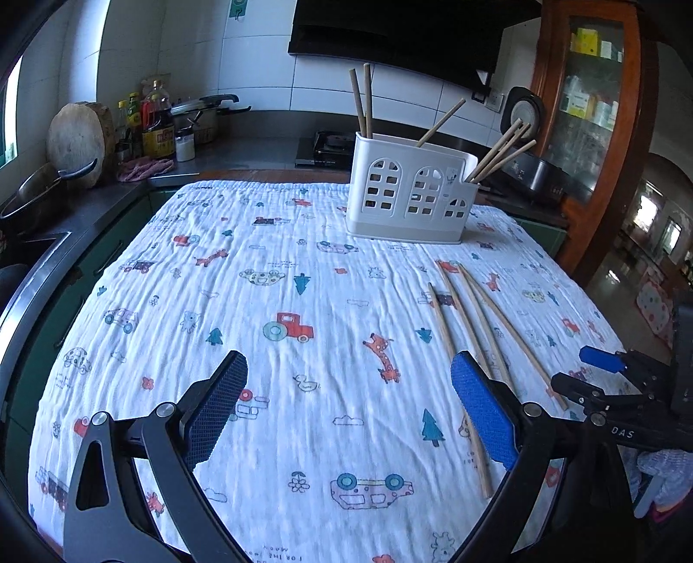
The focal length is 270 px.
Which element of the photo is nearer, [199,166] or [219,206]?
[219,206]

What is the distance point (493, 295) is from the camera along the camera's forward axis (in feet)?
1.038

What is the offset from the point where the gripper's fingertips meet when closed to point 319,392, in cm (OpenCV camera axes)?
(-2.3, 5.2, 6.2)

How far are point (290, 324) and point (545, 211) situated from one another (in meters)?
1.097

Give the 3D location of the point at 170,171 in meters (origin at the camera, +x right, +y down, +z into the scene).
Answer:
(-0.508, -0.307, 0.587)

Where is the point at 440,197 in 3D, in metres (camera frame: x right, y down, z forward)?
(0.129, -0.118, 0.353)

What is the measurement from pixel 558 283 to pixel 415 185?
32.8 cm

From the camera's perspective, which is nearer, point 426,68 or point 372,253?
point 372,253

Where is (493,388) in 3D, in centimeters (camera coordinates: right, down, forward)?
(5.2, 3.9, 8.0)

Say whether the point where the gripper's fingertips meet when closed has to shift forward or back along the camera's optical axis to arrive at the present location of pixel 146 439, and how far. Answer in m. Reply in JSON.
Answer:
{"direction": "back", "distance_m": 0.082}

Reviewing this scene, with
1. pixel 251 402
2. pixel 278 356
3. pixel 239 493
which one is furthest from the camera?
pixel 278 356

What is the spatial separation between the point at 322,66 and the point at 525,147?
0.950 meters

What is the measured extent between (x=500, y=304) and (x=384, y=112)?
104.5 centimetres

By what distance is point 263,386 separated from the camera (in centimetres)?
18.9

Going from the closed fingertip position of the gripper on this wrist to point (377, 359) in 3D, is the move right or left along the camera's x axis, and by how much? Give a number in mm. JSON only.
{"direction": "right", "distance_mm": 24}

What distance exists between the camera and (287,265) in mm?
307

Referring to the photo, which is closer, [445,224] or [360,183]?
[360,183]

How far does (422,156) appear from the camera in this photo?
310 millimetres

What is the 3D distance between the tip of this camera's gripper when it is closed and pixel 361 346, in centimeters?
10.6

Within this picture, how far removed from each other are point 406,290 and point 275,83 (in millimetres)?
1068

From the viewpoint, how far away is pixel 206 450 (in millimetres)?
65

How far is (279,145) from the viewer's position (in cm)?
85.1

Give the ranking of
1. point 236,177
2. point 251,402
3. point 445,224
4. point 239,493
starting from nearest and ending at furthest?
point 239,493
point 251,402
point 445,224
point 236,177

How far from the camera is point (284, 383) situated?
0.194 m

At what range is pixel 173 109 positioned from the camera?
66.2cm

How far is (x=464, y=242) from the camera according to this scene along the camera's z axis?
16.77 inches

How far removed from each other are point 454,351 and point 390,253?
170 millimetres
